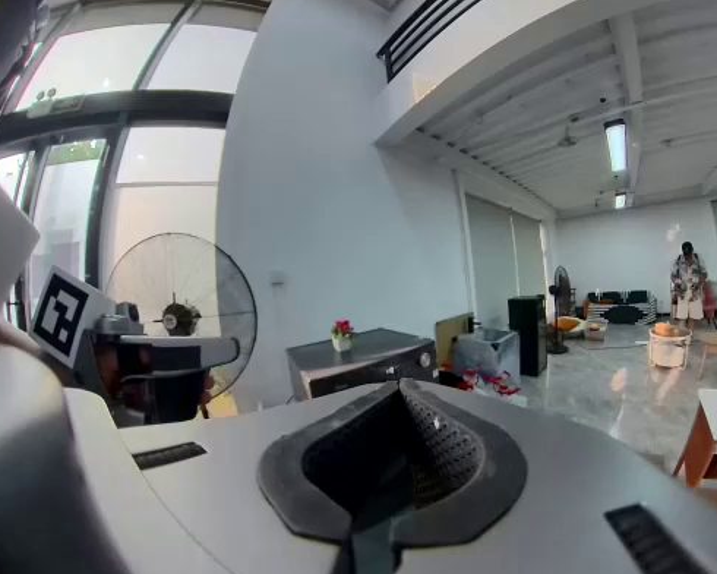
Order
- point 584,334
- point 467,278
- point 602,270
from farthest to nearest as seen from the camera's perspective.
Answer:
point 602,270 > point 584,334 > point 467,278

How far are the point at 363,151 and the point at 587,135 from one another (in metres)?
2.565

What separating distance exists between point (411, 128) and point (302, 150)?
0.910m

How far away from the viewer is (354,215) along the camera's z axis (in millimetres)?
1695

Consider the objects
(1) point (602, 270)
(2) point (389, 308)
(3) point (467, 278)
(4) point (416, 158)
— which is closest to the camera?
(2) point (389, 308)

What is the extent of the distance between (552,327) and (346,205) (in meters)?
4.096

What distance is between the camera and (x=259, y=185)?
136.1 centimetres

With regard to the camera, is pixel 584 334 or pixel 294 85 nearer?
pixel 294 85

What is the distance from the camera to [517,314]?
8.037ft

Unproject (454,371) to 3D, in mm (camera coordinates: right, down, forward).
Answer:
(992, 916, 2130)

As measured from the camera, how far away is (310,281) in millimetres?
1525

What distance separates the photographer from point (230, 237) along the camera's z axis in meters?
1.285

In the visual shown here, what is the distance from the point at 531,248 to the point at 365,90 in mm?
4451

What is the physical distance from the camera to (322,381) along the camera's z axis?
0.742 meters

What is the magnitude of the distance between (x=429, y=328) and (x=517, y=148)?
2.449 m

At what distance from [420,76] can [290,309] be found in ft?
6.182

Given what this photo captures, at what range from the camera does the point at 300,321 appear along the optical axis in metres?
1.487

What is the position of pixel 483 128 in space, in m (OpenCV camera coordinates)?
(1.234, -1.655, 1.714)

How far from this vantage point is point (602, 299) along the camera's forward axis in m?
3.421

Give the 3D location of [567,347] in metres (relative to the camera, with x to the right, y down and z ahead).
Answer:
(3.567, 1.145, 2.757)

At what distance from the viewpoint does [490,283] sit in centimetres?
290.1

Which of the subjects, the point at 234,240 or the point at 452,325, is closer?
the point at 234,240

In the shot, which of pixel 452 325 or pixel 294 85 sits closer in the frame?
pixel 294 85
